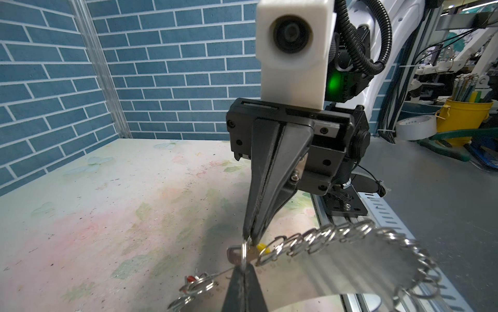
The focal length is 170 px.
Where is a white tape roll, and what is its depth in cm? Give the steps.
Position in the image: (415, 128)
Endpoints: (414, 116), (418, 139)
Size in pixels = sqrt((418 - 414)**2 + (139 - 116)**2) = 23 px
Actual size ~ 7.1 cm
Depth = focal length * actual size / size in pixels = 170 * 7.1 / 23 = 52.5 cm
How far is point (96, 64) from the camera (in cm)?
63.4
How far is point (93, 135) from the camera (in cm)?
64.4
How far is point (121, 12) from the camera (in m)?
0.57
